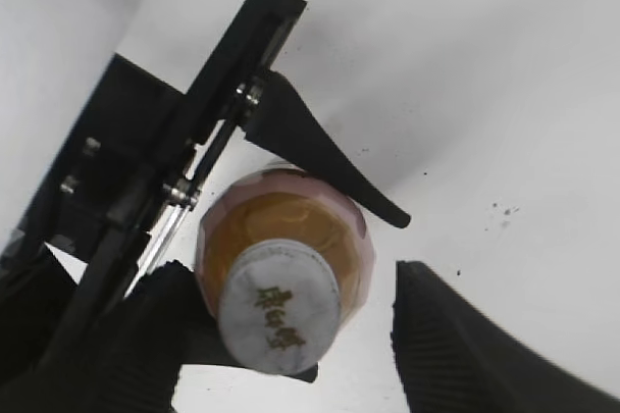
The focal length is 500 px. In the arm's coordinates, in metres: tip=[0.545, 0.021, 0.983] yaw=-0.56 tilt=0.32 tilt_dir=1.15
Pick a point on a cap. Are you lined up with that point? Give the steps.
Cap: at (278, 310)
Spot straight below the gripper: (291, 301)
Error right in the image: about -0.002 m
Error up in the image: about 0.003 m
Image right, in the arm's axes = (cos(yaw), sin(yaw)) = (cos(-0.56), sin(-0.56)) = (0.847, -0.531)
Image up, in the arm's axes = (-sin(yaw), cos(yaw)) = (0.531, 0.847)
Move = error right * image right + error up * image up = -0.002 * (0.847, -0.531) + 0.003 * (0.531, 0.847) = (0.000, 0.004) m
Goal = tip + move = (0.545, 0.021) + (0.000, 0.004) = (0.545, 0.025) m
Distance to move = sqrt(0.000^2 + 0.004^2) = 0.004 m
Lined up (within 0.02 m)? 0.004 < 0.02, so yes
